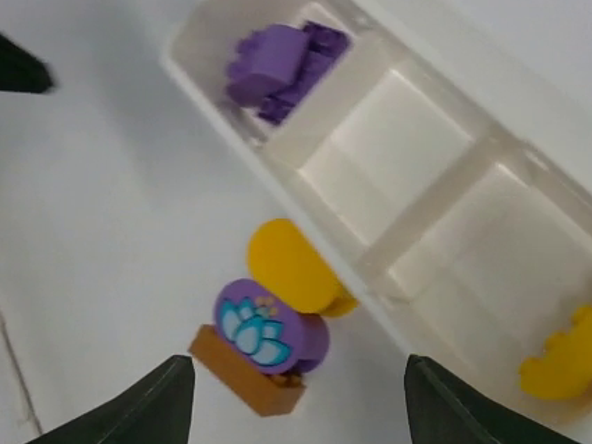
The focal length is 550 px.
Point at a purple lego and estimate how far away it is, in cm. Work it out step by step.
Pixel: (265, 68)
Edges: (249, 105), (281, 25)
Size in pixels = sqrt((281 - 249)^2 + (105 - 25)^2) = 86 px
Real size: about 4.9 cm
Depth = focal length * real size / size in pixels = 550 * 4.9 / 86 = 31.3 cm
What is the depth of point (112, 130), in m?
0.419
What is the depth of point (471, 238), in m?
0.277
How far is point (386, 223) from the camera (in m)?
0.299
